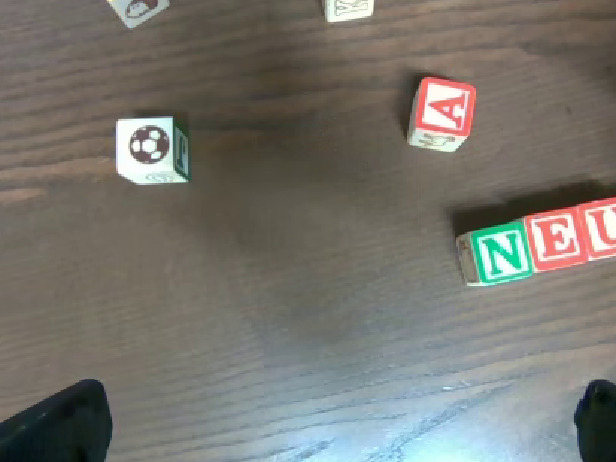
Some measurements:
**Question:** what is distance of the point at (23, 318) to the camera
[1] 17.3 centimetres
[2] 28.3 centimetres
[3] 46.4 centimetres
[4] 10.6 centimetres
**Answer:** 2

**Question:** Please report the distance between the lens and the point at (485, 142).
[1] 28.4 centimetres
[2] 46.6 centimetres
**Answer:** 1

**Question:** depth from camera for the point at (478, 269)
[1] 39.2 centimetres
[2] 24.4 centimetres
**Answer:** 2

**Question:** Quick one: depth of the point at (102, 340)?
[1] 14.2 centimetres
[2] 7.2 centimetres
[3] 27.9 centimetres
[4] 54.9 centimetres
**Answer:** 3

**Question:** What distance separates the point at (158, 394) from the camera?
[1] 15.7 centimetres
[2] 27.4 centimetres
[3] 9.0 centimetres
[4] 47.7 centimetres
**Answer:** 2

